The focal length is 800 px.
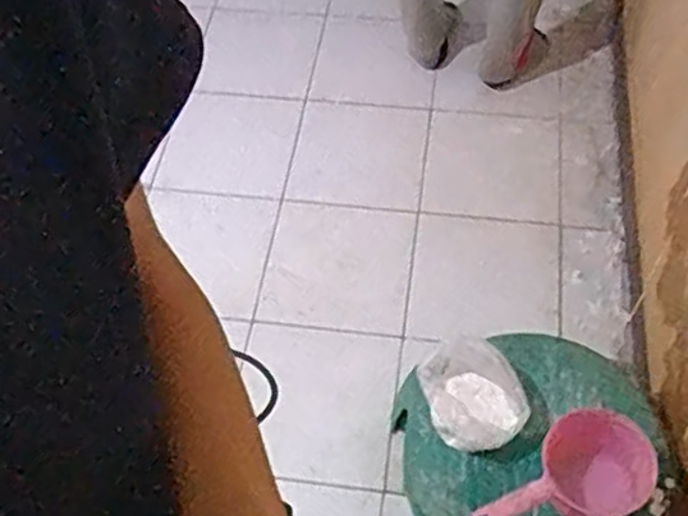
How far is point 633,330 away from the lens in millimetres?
1450

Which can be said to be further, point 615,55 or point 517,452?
point 615,55

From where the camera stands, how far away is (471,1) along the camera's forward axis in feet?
6.46

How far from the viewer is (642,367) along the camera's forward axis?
54.96 inches

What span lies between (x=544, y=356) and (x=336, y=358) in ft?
1.47

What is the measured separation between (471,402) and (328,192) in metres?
0.73

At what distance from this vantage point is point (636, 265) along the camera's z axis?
1542mm

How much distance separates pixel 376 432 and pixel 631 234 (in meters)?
0.65

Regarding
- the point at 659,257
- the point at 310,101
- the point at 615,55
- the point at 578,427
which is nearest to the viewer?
the point at 578,427

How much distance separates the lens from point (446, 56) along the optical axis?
6.460ft

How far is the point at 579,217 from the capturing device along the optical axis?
1.65 metres

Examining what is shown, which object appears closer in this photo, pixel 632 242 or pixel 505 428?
pixel 505 428

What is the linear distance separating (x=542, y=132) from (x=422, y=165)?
11.01 inches

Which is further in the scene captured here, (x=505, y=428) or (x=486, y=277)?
(x=486, y=277)

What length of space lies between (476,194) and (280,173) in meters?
0.44

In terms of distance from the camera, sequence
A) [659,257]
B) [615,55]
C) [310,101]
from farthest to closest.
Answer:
[310,101]
[615,55]
[659,257]

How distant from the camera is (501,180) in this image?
1769 millimetres

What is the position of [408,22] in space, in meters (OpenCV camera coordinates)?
(0.161, -0.588, 1.981)

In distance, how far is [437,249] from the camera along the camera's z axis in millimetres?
1686

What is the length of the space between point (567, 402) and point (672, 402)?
9.57 inches

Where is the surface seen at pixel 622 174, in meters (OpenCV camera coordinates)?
(0.586, -0.176, 1.674)

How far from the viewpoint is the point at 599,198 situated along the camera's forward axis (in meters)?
1.66

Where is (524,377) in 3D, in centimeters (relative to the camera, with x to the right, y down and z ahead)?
(27.7, 18.3, 123.0)
